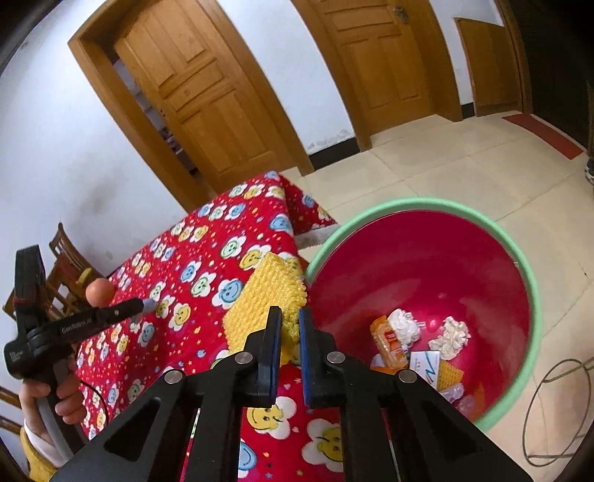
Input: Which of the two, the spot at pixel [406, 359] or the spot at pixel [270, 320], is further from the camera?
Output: The spot at pixel [406, 359].
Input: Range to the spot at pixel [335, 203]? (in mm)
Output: About 1180 mm.
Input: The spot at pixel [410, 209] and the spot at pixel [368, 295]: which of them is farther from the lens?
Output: The spot at pixel [368, 295].
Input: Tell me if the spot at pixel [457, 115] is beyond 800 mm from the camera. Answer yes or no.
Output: Yes.
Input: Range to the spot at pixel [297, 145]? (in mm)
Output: About 1363 mm.
